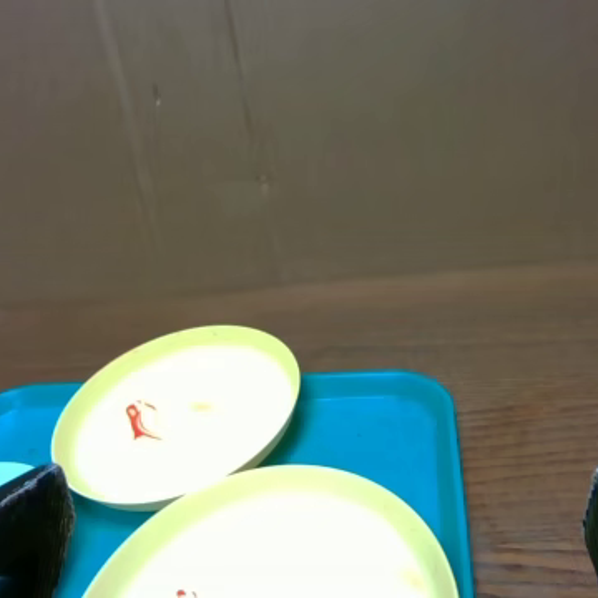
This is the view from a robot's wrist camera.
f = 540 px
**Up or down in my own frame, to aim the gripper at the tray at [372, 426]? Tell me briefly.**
Move down.

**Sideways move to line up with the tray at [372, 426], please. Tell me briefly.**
Around 33 millimeters right.

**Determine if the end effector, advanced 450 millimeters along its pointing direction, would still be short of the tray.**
no

